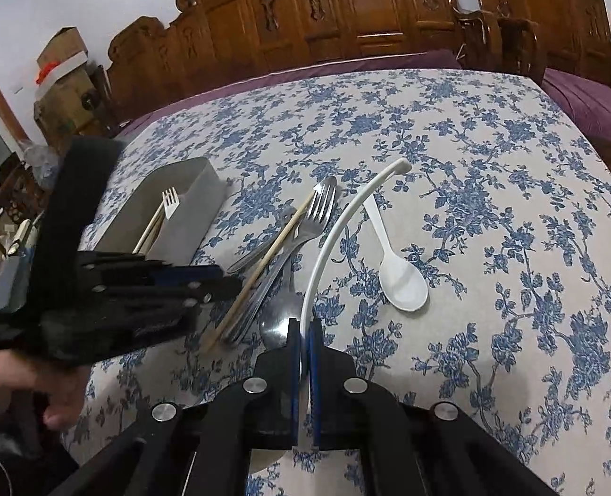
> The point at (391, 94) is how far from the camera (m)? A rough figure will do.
0.43
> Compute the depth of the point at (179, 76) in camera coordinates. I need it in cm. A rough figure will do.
145
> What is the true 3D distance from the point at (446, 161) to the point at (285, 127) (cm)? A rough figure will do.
27
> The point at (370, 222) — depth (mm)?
264
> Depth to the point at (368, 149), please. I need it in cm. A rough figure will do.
34
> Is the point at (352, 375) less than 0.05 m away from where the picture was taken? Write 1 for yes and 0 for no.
0
